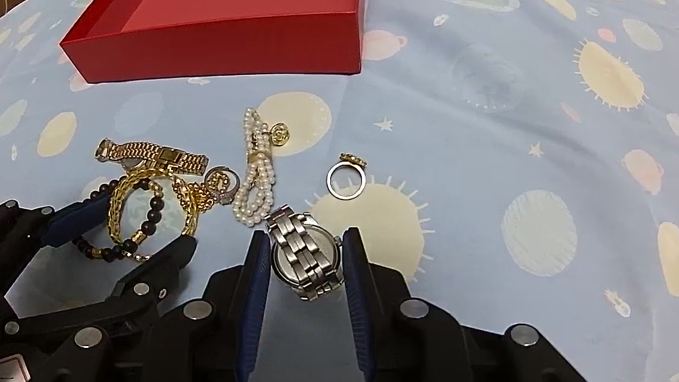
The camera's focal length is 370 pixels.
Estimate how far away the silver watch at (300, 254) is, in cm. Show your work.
Actual span ≈ 2.3 cm
Edge pixels: (279, 278), (324, 228)
Apparent span = √((324 - 279)² + (278 - 228)²) = 67 px
Distance = focal length · actual span / apparent span = 370 · 2.3 / 67 = 12.7 cm
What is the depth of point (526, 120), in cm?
19.6
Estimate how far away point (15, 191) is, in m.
0.231
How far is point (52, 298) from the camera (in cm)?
17.6
